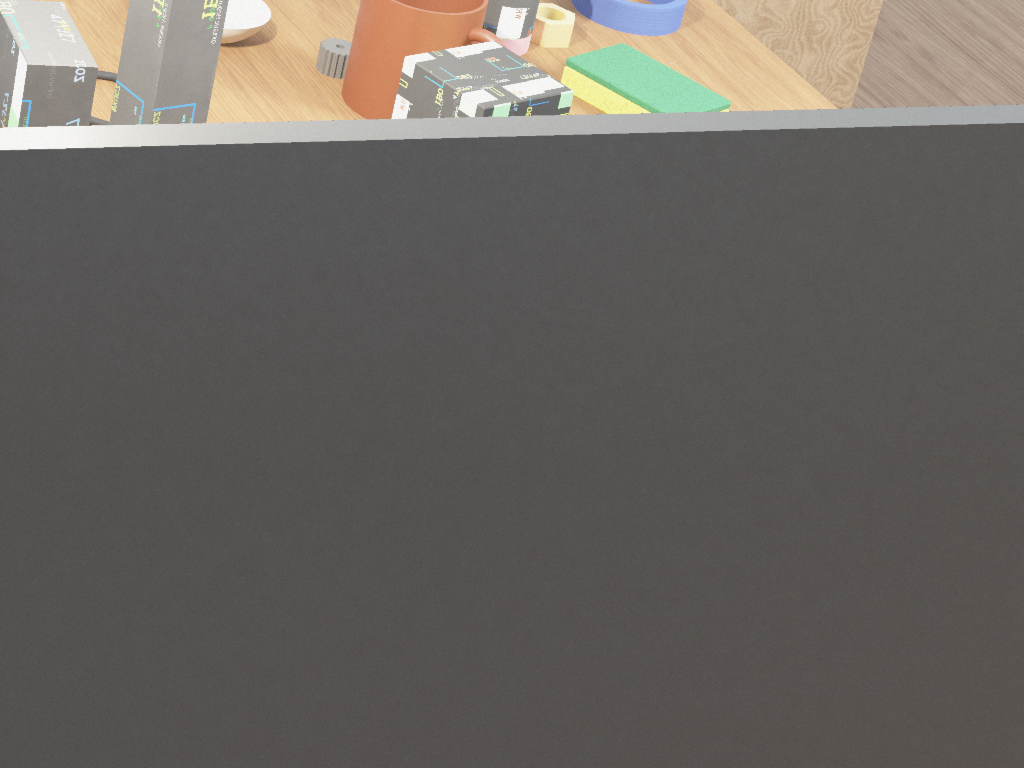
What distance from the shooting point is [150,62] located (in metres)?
1.814

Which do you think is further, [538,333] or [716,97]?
[716,97]

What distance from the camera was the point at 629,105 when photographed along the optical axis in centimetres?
219.8

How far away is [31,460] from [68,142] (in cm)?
16.1

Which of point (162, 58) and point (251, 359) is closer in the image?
point (251, 359)

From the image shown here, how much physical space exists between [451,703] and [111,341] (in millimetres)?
334

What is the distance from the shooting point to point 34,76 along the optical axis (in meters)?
1.667

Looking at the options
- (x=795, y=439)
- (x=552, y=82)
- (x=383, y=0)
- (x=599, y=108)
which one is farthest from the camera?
(x=599, y=108)

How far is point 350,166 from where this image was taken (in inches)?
52.32

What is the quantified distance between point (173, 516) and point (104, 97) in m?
0.722

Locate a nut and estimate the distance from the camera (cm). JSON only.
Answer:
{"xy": [552, 26], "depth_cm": 229.4}

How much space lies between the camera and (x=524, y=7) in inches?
88.66

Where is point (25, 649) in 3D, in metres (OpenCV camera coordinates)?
(-0.232, 0.127, 1.394)

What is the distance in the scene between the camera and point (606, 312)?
1451mm

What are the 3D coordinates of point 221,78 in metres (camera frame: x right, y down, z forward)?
(-0.211, -0.222, 2.122)

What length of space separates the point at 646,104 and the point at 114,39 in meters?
0.397

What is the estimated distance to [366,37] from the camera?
2097 mm

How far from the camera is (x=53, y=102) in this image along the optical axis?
5.514ft
